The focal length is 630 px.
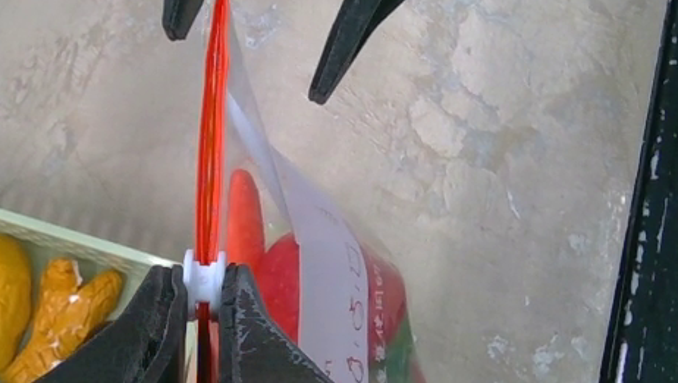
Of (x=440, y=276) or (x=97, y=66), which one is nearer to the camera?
(x=440, y=276)

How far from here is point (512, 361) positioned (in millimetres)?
365

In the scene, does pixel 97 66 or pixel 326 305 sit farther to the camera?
pixel 97 66

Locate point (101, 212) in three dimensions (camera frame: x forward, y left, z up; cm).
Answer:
(40.0, 15.6, -1.4)

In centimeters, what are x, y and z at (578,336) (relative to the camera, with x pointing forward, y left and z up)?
(36.8, -12.8, -7.8)

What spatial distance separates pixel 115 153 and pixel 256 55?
0.12m

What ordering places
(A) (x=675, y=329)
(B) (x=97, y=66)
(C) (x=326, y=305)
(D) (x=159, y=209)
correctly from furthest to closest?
1. (B) (x=97, y=66)
2. (D) (x=159, y=209)
3. (A) (x=675, y=329)
4. (C) (x=326, y=305)

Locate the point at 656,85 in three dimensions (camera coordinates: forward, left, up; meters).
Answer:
(0.409, -0.187, 0.064)

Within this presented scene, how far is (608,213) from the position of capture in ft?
1.27

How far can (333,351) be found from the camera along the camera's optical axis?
0.611 ft

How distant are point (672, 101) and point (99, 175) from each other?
356 millimetres

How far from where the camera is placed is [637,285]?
371mm

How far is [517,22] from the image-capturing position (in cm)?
42.3

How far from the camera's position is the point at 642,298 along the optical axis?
36.9 centimetres

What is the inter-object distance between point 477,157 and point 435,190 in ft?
0.11

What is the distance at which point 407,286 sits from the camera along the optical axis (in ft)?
1.24

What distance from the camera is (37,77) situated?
43.2cm

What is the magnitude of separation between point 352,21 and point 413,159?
9.65 inches

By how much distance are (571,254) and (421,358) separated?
4.05 inches

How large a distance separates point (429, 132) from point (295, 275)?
0.789 ft

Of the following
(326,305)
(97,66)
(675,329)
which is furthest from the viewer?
(97,66)

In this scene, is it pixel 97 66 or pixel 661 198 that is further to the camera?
pixel 97 66

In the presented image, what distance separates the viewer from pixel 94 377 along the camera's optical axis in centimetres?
7.8
